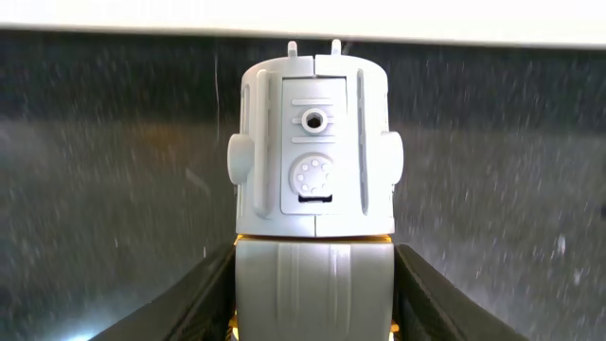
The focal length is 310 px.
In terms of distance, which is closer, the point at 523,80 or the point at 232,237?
the point at 232,237

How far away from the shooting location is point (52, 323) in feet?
0.683

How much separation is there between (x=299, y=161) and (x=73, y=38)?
0.279 meters

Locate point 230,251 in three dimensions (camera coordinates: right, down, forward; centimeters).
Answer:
(-1.9, 2.4, 9.0)

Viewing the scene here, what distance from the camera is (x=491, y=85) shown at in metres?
0.258

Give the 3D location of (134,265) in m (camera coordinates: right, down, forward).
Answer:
(-0.115, 0.067, 0.218)

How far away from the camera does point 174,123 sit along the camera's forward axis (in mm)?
242

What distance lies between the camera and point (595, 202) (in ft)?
0.787

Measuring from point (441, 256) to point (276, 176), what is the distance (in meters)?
0.195

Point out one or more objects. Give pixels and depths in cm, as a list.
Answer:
- toy (312, 152): 8.1 cm

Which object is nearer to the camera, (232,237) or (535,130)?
(232,237)

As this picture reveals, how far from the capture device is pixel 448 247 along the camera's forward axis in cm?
22.8

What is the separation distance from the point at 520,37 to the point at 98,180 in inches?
11.47

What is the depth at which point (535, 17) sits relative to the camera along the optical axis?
0.162 meters

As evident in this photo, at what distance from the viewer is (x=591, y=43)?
6.69 inches

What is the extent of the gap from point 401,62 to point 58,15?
23.5 cm

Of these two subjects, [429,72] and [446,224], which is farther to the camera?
[429,72]

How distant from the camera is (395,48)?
10.33 inches
